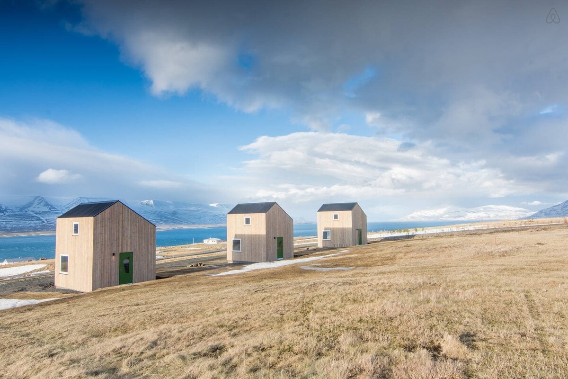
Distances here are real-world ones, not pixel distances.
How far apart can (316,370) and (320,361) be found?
0.39 meters

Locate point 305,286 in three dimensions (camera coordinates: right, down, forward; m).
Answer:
(0.93, 4.26, 13.98)

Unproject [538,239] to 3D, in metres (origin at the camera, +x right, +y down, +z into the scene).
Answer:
(22.36, 4.35, 27.94)

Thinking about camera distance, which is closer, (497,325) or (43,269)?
(497,325)

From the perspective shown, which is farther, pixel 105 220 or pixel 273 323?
pixel 105 220

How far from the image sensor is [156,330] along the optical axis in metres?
9.31

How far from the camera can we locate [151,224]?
26.7 metres

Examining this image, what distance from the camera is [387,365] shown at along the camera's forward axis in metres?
5.86

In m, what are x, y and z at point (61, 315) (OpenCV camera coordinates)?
(-9.53, 5.40, 13.59)

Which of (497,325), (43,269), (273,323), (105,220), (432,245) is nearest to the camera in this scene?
(497,325)

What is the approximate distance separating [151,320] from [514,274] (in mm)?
14884

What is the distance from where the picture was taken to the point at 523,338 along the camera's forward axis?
266 inches

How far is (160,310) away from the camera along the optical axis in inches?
483

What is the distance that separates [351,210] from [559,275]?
110ft

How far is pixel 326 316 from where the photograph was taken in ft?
30.9

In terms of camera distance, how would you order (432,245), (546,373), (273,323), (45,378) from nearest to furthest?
1. (546,373)
2. (45,378)
3. (273,323)
4. (432,245)

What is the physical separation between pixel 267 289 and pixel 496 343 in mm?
9601

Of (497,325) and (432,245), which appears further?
(432,245)

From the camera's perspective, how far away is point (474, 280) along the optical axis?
12727mm

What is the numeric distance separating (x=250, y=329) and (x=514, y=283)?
32.2ft

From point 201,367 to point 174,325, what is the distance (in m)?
4.10

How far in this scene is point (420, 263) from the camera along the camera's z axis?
21531 millimetres

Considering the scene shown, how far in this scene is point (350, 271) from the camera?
1984cm
